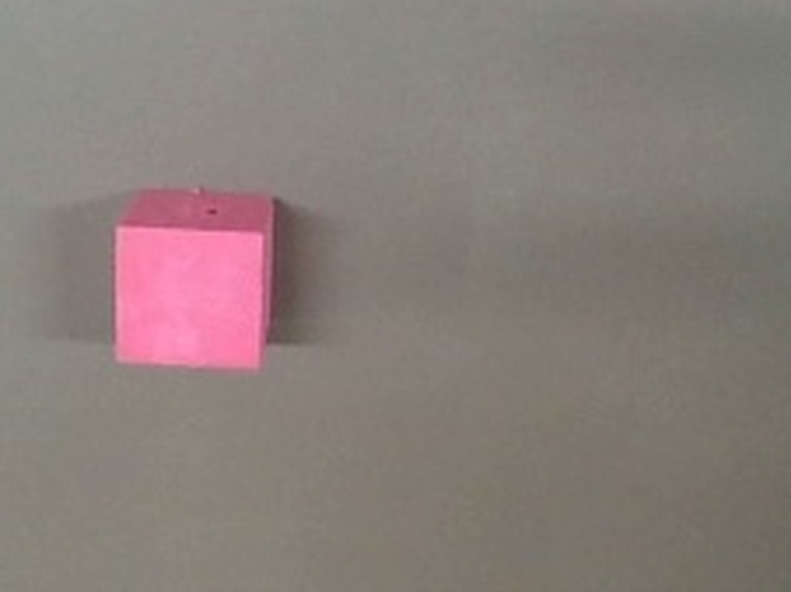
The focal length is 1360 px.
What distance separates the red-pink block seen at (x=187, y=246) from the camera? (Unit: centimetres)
~55.1 centimetres
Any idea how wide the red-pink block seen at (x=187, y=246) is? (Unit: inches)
~2.5 inches
